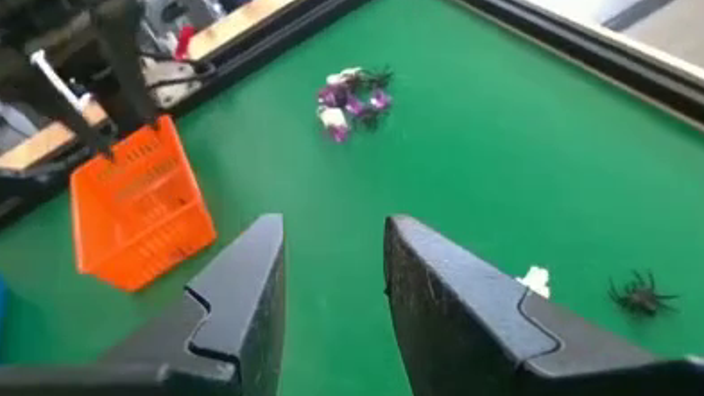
What's the range from the camera to the surface at (25,224) in meters?
0.630 metres
Estimate the distance between the camera and the surface at (300,6). Use meters.
0.699 metres
How far into the scene is the surface at (214,126), counting from the camera in meters?
0.621 metres
How far away from the viewer does the surface at (488,119) sit in meters?
0.474 metres
Please tell me the depth of the surface at (697,334) as seen from the camera. Use meters.
0.318 metres
Could you estimate how far the surface at (217,167) is from the camera in meters?
0.568 metres
What's the depth of the surface at (346,284) in this frame in meters?
0.418 metres
